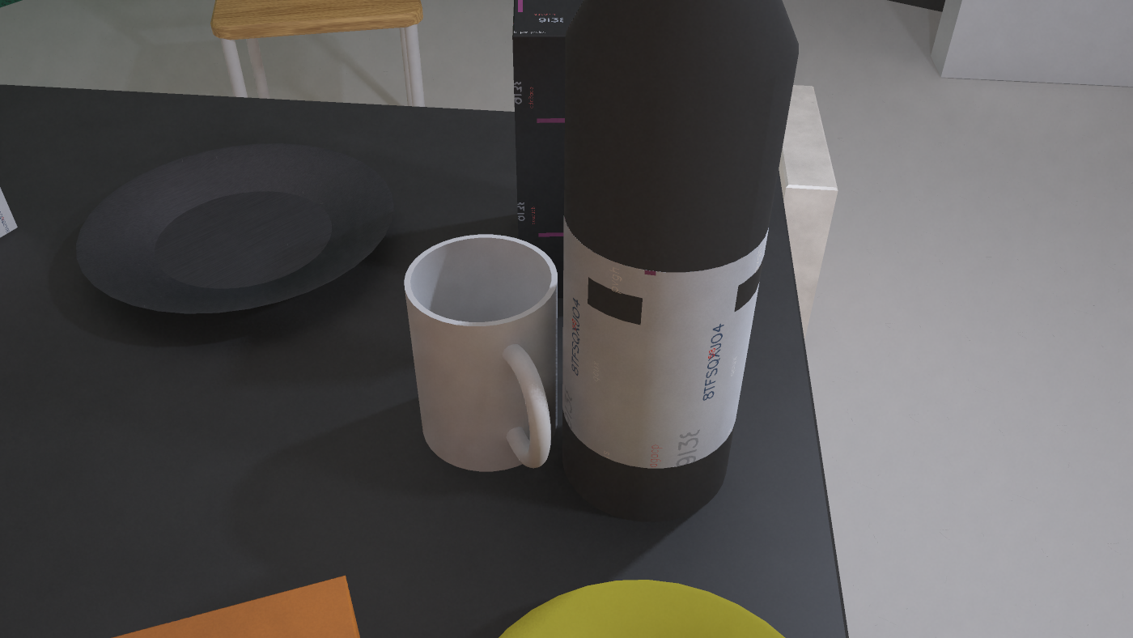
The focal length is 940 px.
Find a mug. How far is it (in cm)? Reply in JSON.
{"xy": [487, 354], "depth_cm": 44.2}
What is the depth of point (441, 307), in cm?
50.2
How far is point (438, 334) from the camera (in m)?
0.441
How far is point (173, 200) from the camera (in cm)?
68.0
